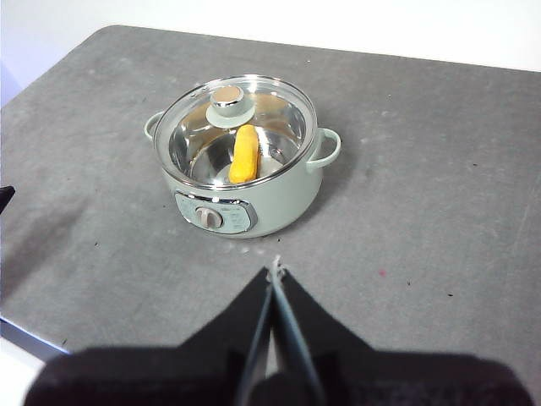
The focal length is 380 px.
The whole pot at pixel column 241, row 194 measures 23 centimeters across.
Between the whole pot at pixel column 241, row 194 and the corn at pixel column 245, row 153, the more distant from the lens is the corn.
